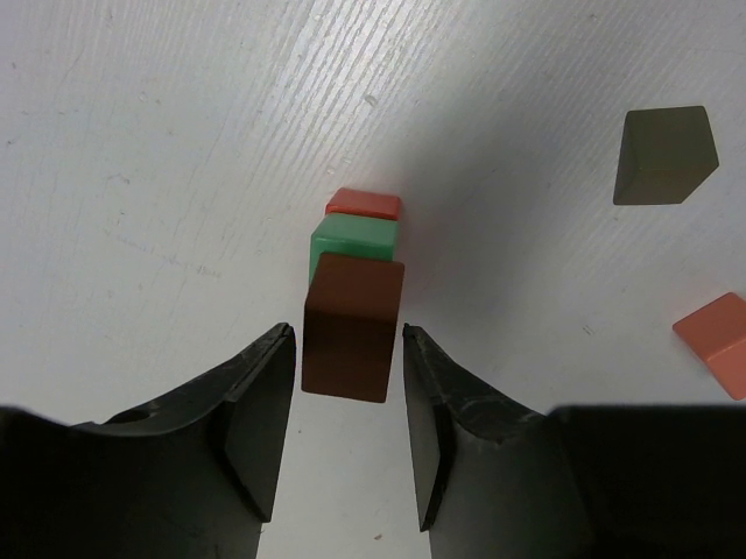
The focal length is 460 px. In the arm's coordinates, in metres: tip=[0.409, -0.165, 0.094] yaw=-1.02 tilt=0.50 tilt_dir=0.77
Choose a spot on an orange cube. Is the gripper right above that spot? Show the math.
Orange cube: pixel (717, 338)
Going straight down, the gripper lands at: (347, 335)
Gap right in the image ≈ 0.153 m
Gap up in the image ≈ -0.026 m
Image right, in the arm's axes = (cos(yaw), sin(yaw)) = (cos(-1.02), sin(-1.02)) = (0.523, -0.852)
Image up, in the arm's axes = (-sin(yaw), cos(yaw)) = (0.852, 0.523)
Move = gap right × image right + gap up × image up = 0.153 × (0.523, -0.852) + (-0.026) × (0.852, 0.523) = (0.058, -0.144) m
New position = tip + move = (0.409, -0.165) + (0.058, -0.144) = (0.467, -0.309) m
Length of the move = √(0.058² + (-0.144)²) = 0.155 m
Lined up (within 0.02 m)? 0.155 ≥ 0.02, so no
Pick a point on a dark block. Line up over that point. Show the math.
Dark block: pixel (664, 154)
Going straight down, the gripper lands at: (347, 335)
Gap right in the image ≈ 0.115 m
Gap up in the image ≈ 0.051 m
Image right, in the arm's axes = (cos(yaw), sin(yaw)) = (cos(-1.02), sin(-1.02)) = (0.523, -0.852)
Image up, in the arm's axes = (-sin(yaw), cos(yaw)) = (0.852, 0.523)
Move = gap right × image right + gap up × image up = 0.115 × (0.523, -0.852) + 0.051 × (0.852, 0.523) = (0.104, -0.071) m
New position = tip + move = (0.409, -0.165) + (0.104, -0.071) = (0.513, -0.236) m
Length of the move = √(0.104² + (-0.071)²) = 0.126 m
Lined up already (within 0.02 m)? 0.126 ≥ 0.02, so no
